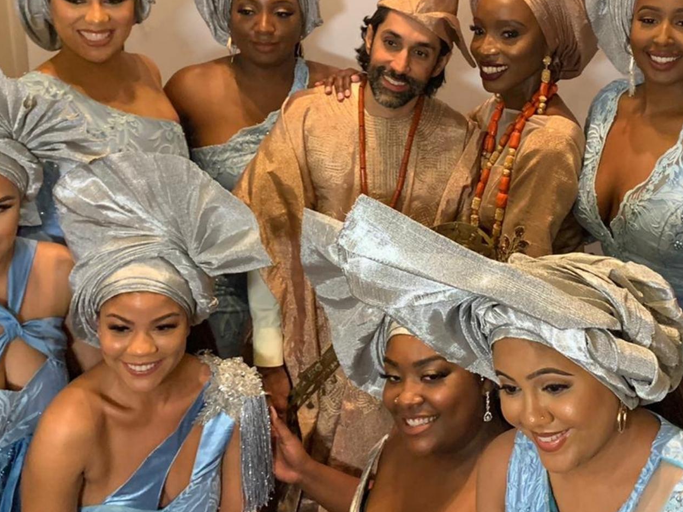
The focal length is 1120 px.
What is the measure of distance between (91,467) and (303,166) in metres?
0.88

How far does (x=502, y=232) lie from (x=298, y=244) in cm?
51

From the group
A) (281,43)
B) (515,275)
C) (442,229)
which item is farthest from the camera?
(281,43)

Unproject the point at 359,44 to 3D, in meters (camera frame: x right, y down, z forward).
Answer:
(0.06, -0.73, 3.82)

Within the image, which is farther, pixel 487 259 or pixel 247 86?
pixel 247 86

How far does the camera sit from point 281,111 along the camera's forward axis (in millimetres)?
2863

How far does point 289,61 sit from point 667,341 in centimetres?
165

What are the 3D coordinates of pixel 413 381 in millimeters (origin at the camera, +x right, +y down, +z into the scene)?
(143, 249, 2205)

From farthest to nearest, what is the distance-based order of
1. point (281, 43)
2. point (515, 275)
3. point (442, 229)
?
point (281, 43), point (442, 229), point (515, 275)

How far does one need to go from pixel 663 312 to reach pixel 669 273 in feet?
2.30

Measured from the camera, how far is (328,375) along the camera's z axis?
272 cm

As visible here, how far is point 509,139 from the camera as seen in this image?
105 inches

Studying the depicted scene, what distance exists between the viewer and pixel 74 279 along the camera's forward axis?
2.44 metres

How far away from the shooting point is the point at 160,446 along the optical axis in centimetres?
243

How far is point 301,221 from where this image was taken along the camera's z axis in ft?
8.84

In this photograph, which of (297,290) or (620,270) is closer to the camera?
(620,270)

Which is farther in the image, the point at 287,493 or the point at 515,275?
the point at 287,493

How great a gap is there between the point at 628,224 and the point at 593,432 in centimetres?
81

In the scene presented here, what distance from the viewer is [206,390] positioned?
2.48 metres

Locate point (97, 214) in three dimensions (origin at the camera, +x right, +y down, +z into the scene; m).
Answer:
(-0.52, -0.09, 2.42)

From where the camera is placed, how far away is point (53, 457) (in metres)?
2.34

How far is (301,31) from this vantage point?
10.3 ft

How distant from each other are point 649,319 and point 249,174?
124 centimetres
